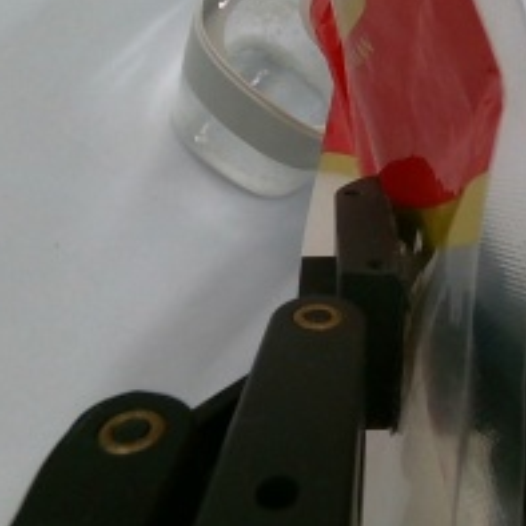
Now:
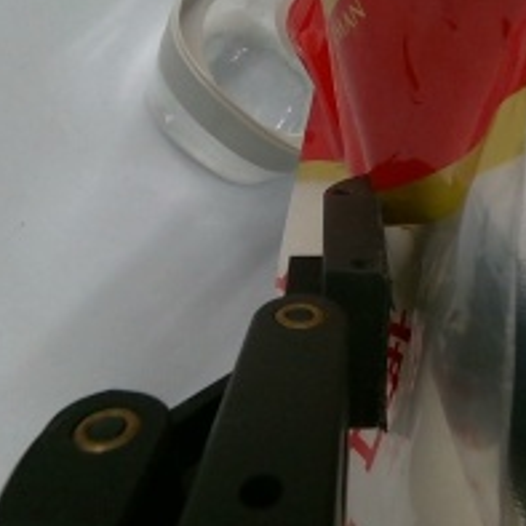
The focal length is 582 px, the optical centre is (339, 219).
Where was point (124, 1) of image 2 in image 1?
[148, 30]
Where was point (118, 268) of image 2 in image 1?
[152, 284]
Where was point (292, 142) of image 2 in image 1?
[316, 129]
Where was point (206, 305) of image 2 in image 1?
[239, 318]
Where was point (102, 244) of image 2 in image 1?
[135, 260]
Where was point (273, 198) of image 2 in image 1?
[301, 207]
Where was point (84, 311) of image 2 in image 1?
[119, 327]
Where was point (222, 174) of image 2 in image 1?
[249, 188]
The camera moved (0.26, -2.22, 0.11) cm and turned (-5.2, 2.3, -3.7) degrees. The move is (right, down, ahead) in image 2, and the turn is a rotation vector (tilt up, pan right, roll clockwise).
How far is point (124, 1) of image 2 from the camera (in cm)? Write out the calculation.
Match in image 1: (148, 30)
Lens distortion: small
Corrected for the turn = (148, 30) rotated by (5.2, -2.3, 3.7) degrees = (129, -47)
Disparity in y = -47 - 1 = -48 px
Pixels from centre = -47 - 219 = -266 px
Depth = (focal length · move down - pixels from centre · move ahead) / disparity = (582 · (-2.22) - (-266) · 0.11) / (-48) = (-1292.04 - (-29.26)) / (-48) = -1262.78 / (-48) = 26.3 cm
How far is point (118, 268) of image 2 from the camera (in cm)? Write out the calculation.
Match in image 1: (152, 284)
Lens distortion: small
Corrected for the turn = (152, 284) rotated by (5.2, -2.3, 3.7) degrees = (125, 218)
Disparity in y = 218 - 268 = -50 px
Pixels from centre = 218 - 219 = -1 px
Depth = (focal length · move down - pixels from centre · move ahead) / disparity = (582 · (-2.22) - (-1) · 0.11) / (-50) = (-1292.04 - (-0.11)) / (-50) = -1291.93 / (-50) = 25.8 cm
